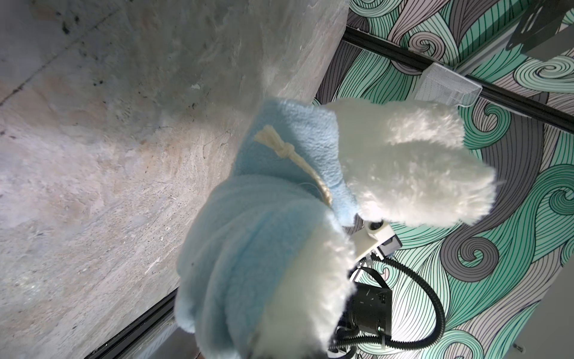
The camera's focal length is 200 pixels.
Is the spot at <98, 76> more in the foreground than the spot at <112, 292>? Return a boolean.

true

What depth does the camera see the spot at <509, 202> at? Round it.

67 cm or so.

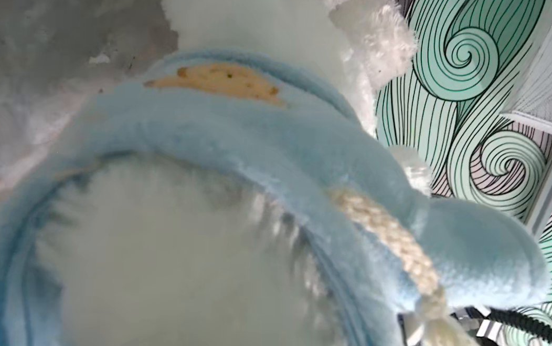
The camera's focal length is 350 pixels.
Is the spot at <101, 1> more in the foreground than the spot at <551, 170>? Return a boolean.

true

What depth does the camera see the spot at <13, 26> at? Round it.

14 cm or so.

